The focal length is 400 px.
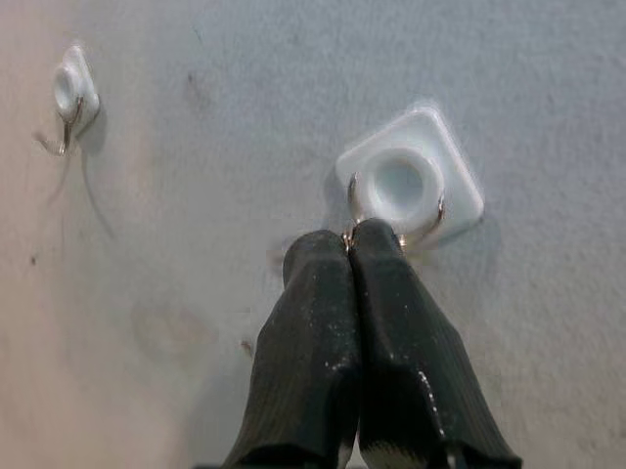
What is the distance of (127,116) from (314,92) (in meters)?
0.125

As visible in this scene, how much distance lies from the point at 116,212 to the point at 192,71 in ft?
0.350

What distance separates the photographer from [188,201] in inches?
7.94

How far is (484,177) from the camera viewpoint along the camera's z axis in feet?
0.391

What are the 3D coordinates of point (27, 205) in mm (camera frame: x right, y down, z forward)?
(-230, -16, 319)

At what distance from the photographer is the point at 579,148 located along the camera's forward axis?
0.105 metres

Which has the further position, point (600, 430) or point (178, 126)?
point (178, 126)

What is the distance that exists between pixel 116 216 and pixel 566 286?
233 mm

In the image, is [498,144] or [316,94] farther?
[316,94]

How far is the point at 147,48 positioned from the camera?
0.658 ft

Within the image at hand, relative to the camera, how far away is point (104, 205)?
0.820ft

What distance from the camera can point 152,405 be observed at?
0.258 metres

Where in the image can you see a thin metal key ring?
(353, 196)

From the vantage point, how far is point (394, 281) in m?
0.070

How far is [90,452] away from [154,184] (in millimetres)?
263

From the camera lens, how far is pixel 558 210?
0.110 m

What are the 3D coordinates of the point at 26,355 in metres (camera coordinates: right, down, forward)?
(-0.275, 0.124, 0.380)

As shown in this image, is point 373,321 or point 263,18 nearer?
point 373,321
